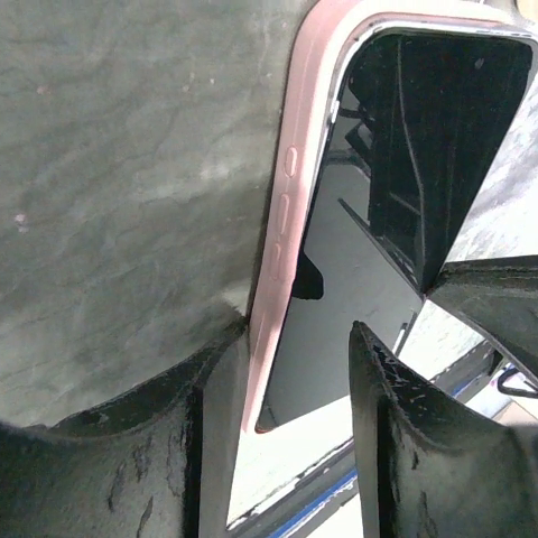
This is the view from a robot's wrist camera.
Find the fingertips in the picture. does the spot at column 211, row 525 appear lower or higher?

lower

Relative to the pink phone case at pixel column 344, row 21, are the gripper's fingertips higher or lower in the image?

lower

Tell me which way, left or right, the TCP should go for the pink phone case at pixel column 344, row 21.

right

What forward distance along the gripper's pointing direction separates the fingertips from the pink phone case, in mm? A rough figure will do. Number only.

18

